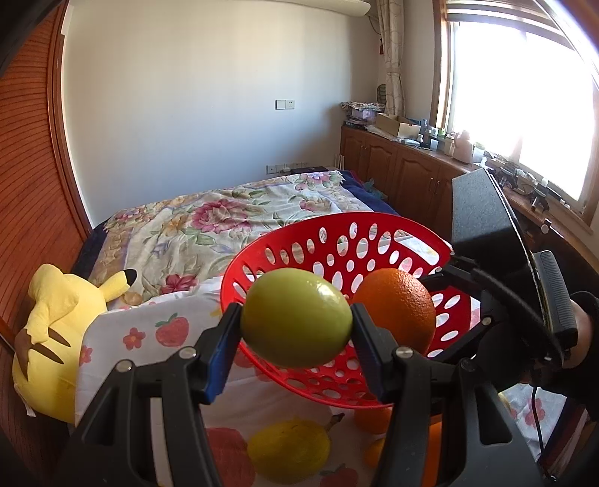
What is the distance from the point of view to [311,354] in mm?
91

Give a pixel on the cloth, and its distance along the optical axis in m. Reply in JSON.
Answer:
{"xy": [157, 330], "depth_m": 0.248}

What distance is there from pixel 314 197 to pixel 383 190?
89.3cm

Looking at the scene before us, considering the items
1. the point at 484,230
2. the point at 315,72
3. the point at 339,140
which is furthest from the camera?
the point at 339,140

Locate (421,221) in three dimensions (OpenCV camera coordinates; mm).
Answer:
(892, -201, 1472)

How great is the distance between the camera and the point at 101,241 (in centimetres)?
77.3

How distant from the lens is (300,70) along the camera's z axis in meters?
1.526

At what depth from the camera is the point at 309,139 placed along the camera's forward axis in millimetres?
1973

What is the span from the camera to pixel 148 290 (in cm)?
63.6

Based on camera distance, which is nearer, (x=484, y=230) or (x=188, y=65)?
(x=484, y=230)

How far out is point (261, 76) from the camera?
57.76 inches

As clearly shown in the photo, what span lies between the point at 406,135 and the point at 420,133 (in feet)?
0.481

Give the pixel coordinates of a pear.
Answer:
[289,451]

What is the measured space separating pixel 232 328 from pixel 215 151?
1947 millimetres

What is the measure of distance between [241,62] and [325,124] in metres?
0.977

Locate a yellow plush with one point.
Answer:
(56, 330)

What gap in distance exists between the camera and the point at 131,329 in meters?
0.241

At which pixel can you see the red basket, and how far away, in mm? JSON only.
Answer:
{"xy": [337, 240], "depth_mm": 307}

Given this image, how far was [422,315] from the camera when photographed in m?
0.149

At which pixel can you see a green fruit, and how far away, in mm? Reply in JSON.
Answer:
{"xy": [296, 317], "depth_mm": 90}

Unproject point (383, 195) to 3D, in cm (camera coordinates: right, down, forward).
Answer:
(69.3, -43.0, 172.8)

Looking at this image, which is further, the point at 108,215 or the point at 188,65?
the point at 108,215
